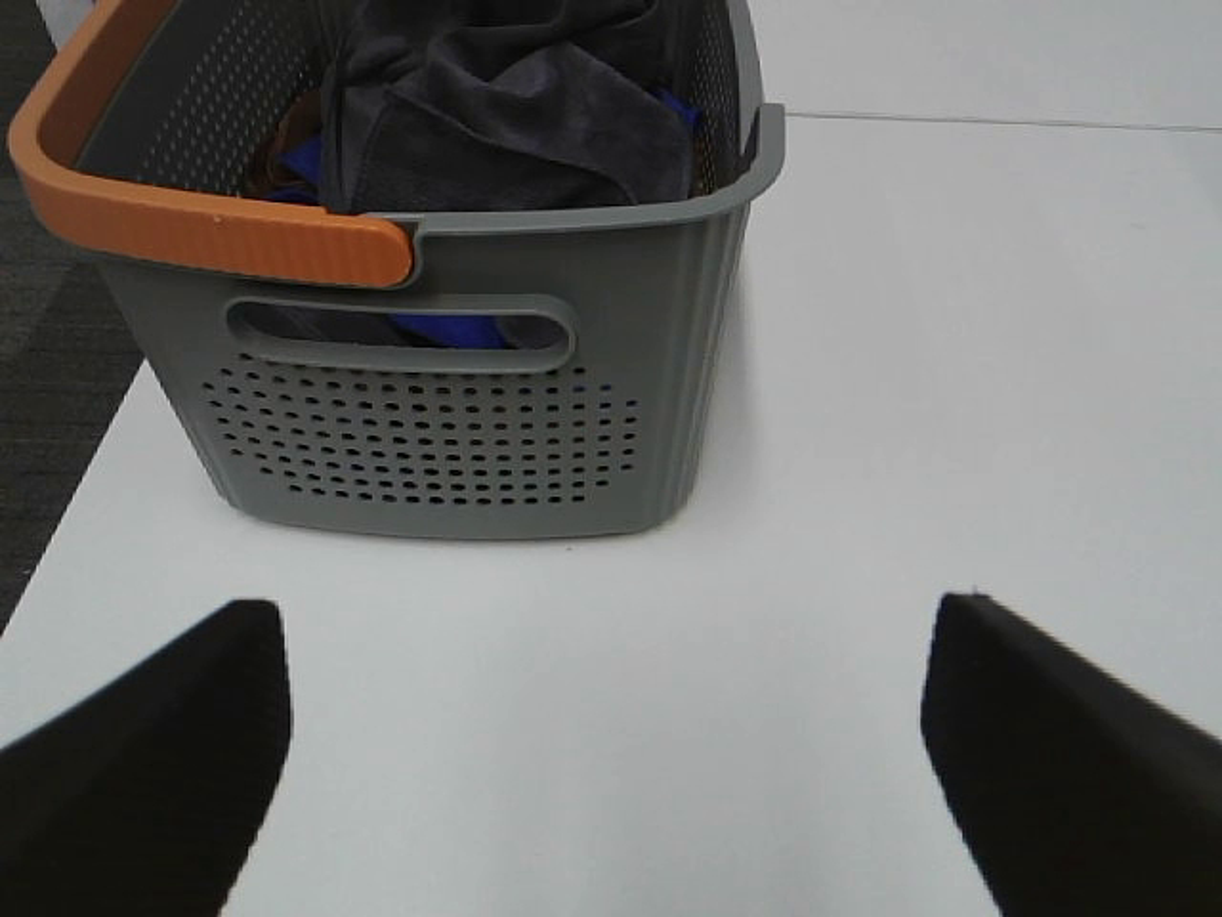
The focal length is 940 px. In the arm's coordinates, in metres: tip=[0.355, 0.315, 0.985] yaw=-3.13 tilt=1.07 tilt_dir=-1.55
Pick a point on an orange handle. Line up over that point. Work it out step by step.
Orange handle: at (189, 220)
Where the gripper would land: below the image
Offset right in the image ≈ -0.126 m
Offset up in the image ≈ 0.177 m
Image right, in the arm's axes = (cos(yaw), sin(yaw)) = (cos(-3.13), sin(-3.13)) = (-1.000, -0.012)
Image up, in the arm's axes = (-sin(yaw), cos(yaw)) = (0.012, -1.000)
Move = offset right × image right + offset up × image up = -0.126 × (-1.000, -0.012) + 0.177 × (0.012, -1.000) = (0.128, -0.175) m
Goal = tip + move = (0.355, 0.315) + (0.128, -0.175) = (0.483, 0.140) m
Distance to move = √(0.128² + (-0.175)²) = 0.217 m
Lined up before the move (within 0.02 m)? 0.217 ≥ 0.02, so no
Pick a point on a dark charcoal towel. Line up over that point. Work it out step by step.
Dark charcoal towel: at (499, 119)
Where the gripper would land: below the image
Offset right in the image ≈ -0.056 m
Offset up in the image ≈ 0.395 m
Image right, in the arm's axes = (cos(yaw), sin(yaw)) = (cos(-3.13), sin(-3.13)) = (-1.000, -0.012)
Image up, in the arm's axes = (-sin(yaw), cos(yaw)) = (0.012, -1.000)
Move = offset right × image right + offset up × image up = -0.056 × (-1.000, -0.012) + 0.395 × (0.012, -1.000) = (0.061, -0.394) m
Goal = tip + move = (0.355, 0.315) + (0.061, -0.394) = (0.416, -0.079) m
Distance to move = √(0.061² + (-0.394)²) = 0.399 m
Lined up before the move (within 0.02 m)? 0.399 ≥ 0.02, so no
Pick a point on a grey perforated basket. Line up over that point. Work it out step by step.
Grey perforated basket: at (461, 421)
Where the gripper would land: below the image
Offset right in the image ≈ -0.055 m
Offset up in the image ≈ 0.181 m
Image right, in the arm's axes = (cos(yaw), sin(yaw)) = (cos(-3.13), sin(-3.13)) = (-1.000, -0.012)
Image up, in the arm's axes = (-sin(yaw), cos(yaw)) = (0.012, -1.000)
Move = offset right × image right + offset up × image up = -0.055 × (-1.000, -0.012) + 0.181 × (0.012, -1.000) = (0.057, -0.180) m
Goal = tip + move = (0.355, 0.315) + (0.057, -0.180) = (0.412, 0.135) m
Distance to move = √(0.057² + (-0.180)²) = 0.189 m
Lined up before the move (within 0.02 m)? 0.189 ≥ 0.02, so no
